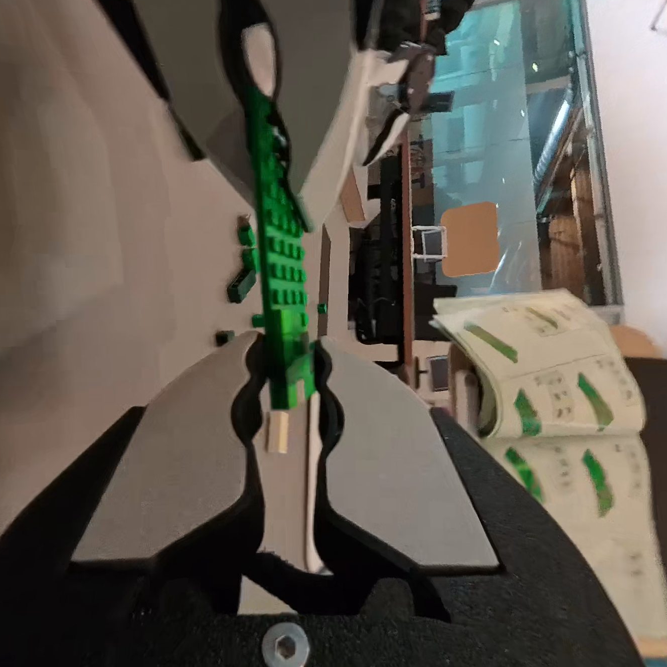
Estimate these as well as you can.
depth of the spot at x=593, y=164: 4.297 metres
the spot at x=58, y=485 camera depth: 0.067 metres
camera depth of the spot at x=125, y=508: 0.064 metres
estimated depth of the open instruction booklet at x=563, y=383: 0.426 metres
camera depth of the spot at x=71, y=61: 0.144 metres
